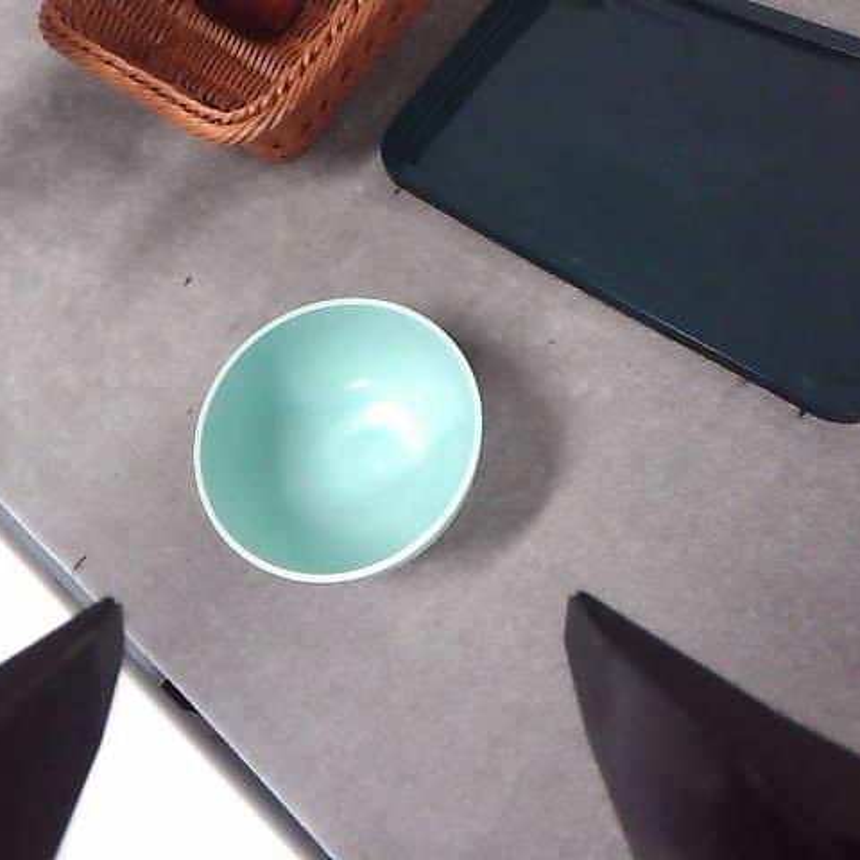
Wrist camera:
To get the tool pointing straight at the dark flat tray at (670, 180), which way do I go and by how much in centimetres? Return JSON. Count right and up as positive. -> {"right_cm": 14.9, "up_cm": 4.3}
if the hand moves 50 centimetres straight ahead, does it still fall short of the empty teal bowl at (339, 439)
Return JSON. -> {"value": false}
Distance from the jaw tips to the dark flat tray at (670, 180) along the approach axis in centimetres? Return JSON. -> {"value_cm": 28.2}
